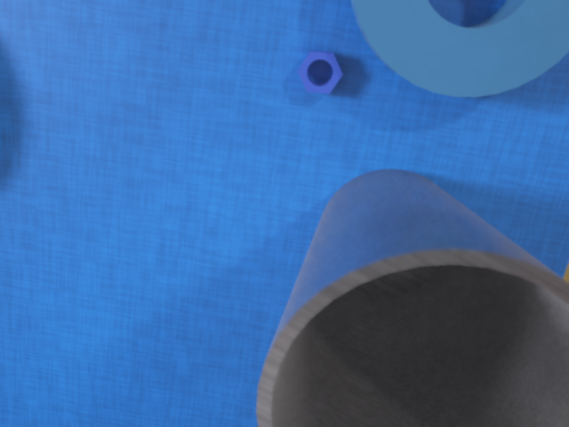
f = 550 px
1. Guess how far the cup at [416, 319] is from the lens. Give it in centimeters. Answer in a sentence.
From the lens, the cup at [416, 319] is about 18.9 centimeters away.
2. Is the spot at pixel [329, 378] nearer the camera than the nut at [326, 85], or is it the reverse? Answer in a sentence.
Depth-wise, of the spot at pixel [329, 378] and the nut at [326, 85], the nearer is the spot at pixel [329, 378].
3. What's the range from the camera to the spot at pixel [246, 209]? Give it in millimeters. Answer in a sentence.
The camera is separated from the spot at pixel [246, 209] by 203 millimeters.
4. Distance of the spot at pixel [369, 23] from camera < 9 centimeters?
No.
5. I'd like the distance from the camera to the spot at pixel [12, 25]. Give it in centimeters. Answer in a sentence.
Relative to the camera, the spot at pixel [12, 25] sits at a depth of 18.8 centimeters.
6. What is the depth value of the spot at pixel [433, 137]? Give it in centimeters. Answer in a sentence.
The spot at pixel [433, 137] lies at roughly 19.0 centimeters from the camera.
